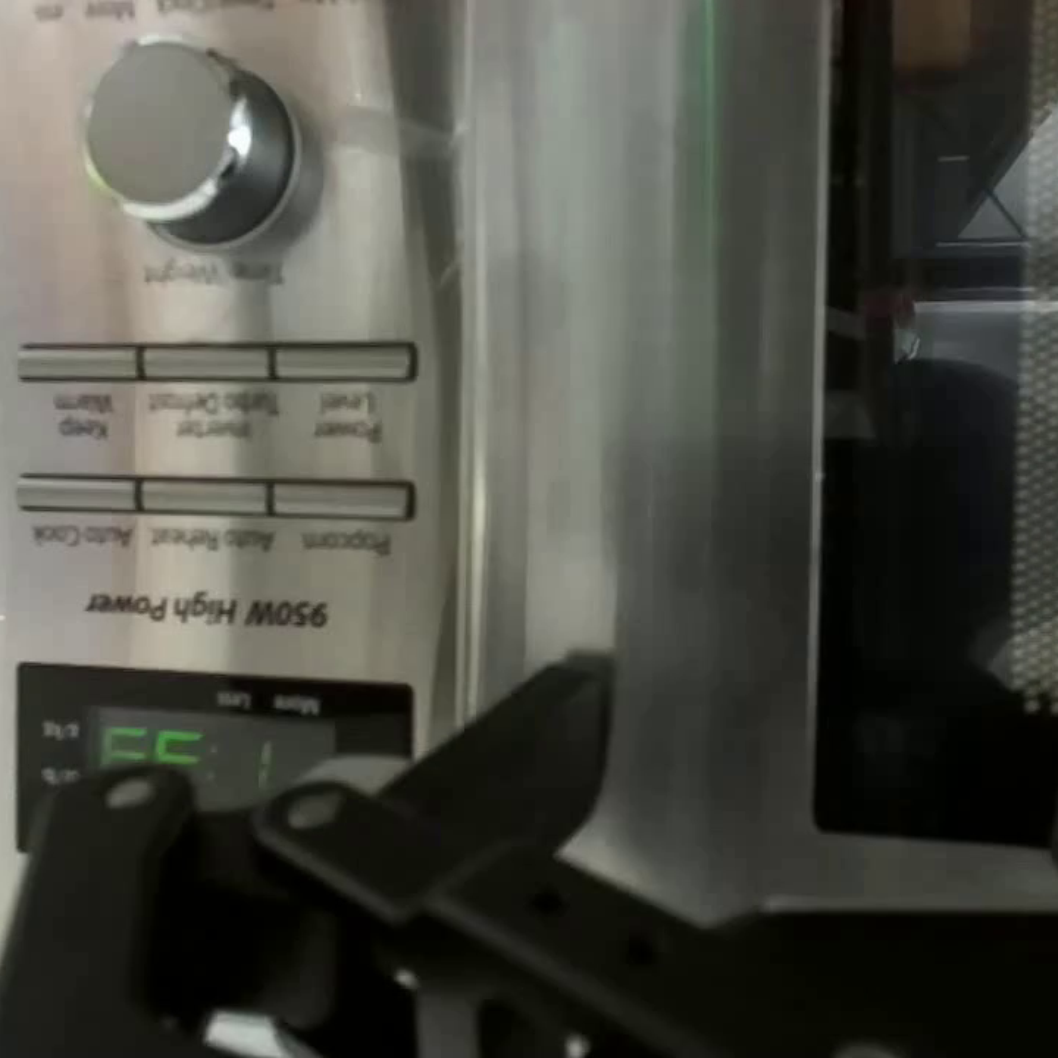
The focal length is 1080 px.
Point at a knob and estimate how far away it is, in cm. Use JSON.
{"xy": [193, 134], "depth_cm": 15.1}
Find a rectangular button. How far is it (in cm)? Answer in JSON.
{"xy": [304, 501], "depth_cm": 16.2}
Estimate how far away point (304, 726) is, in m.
0.165
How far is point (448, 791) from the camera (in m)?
0.112
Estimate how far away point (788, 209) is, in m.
0.149
